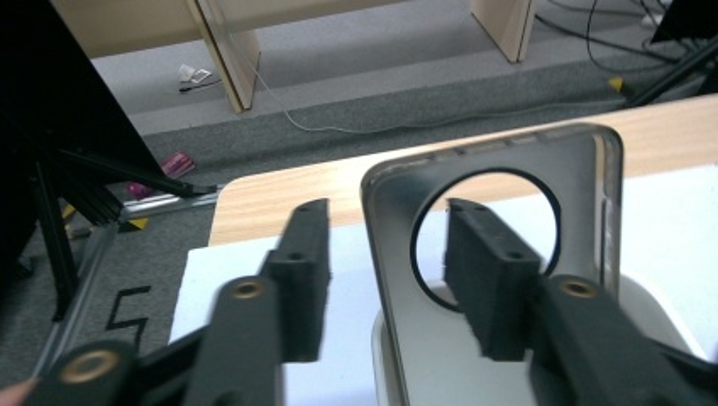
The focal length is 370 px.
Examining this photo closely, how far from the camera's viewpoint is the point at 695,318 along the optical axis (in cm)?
20.1

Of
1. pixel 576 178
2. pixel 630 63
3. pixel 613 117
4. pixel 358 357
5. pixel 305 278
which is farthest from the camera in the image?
pixel 630 63

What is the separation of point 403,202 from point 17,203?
1363mm

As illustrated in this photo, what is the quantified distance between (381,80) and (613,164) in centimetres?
162.5

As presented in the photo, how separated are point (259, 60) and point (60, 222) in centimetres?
124.2

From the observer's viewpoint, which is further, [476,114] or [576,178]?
[476,114]

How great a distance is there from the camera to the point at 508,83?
58.71 inches

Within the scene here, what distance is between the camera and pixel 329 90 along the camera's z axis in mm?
1645

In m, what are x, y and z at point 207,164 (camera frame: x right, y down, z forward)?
(-0.582, -0.149, 1.417)

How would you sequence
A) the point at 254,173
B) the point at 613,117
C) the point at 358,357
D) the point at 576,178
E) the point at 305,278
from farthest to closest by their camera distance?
the point at 254,173 > the point at 613,117 > the point at 358,357 > the point at 576,178 > the point at 305,278

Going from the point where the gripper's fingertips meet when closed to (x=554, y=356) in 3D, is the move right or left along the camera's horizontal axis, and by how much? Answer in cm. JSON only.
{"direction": "right", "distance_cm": 2.4}

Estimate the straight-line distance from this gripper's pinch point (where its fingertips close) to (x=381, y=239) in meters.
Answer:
0.005

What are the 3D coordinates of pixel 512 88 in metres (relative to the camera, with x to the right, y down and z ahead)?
(0.618, -0.460, 1.465)

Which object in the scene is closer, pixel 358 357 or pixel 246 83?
pixel 358 357

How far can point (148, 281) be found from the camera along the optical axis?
1078mm

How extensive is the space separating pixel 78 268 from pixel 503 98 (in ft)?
5.197

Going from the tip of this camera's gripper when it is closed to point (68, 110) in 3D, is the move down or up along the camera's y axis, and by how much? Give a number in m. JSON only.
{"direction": "up", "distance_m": 0.260}

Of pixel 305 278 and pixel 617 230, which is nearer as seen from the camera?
pixel 305 278

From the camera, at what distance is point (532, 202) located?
0.268m

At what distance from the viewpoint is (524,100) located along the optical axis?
1.408 metres

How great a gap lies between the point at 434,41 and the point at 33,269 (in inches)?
72.89

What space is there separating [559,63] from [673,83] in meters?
0.460

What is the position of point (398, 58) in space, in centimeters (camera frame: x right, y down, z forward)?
(19.5, -69.5, 175.3)

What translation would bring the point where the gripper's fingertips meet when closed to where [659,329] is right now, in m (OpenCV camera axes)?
(0.086, 0.032, 0.002)

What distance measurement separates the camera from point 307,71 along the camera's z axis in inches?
70.27

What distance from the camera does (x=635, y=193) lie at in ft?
0.853

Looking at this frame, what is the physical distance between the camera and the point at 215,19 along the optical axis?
133.9cm
